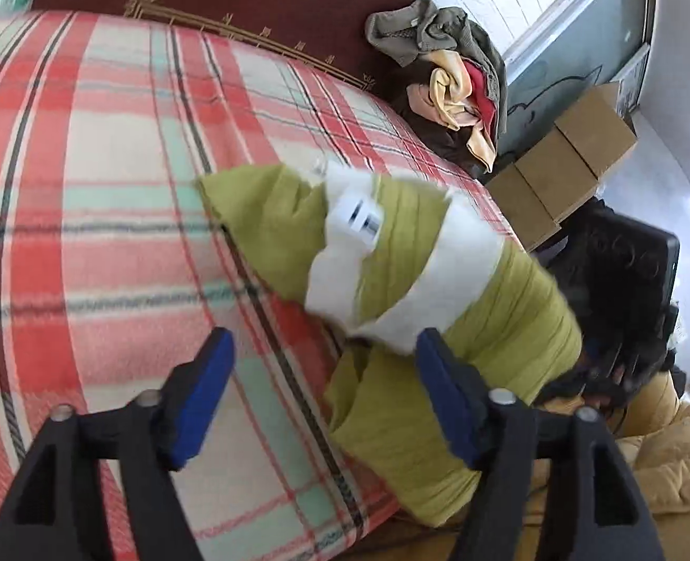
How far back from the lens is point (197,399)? ~7.7 cm
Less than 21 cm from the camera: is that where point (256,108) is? No
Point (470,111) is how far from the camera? ~59.3 cm
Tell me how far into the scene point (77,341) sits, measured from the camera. ~11.9 cm
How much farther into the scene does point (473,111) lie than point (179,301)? ~43.0 cm
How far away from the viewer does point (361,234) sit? ~15.8 cm
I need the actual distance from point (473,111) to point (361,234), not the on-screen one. ~62.5 cm
